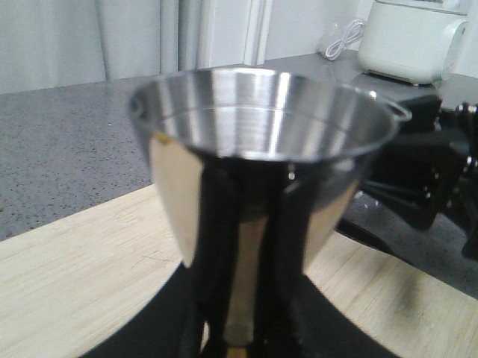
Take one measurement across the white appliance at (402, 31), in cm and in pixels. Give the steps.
Real size: about 21.1 cm
Edge pixels: (366, 22), (458, 47)
Size in pixels = sqrt((458 - 366)^2 + (47 - 22)^2) = 95 px
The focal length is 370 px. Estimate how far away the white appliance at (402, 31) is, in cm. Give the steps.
Distance from the camera = focal length * real size / size in pixels = 370 * 21.1 / 95 = 82.2 cm
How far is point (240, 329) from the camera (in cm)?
7.7
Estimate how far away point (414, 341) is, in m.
0.198
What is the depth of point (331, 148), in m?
0.092
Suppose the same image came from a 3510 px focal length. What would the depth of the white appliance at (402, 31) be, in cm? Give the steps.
Distance from the camera = focal length * real size / size in pixels = 3510 * 21.1 / 95 = 779.6 cm
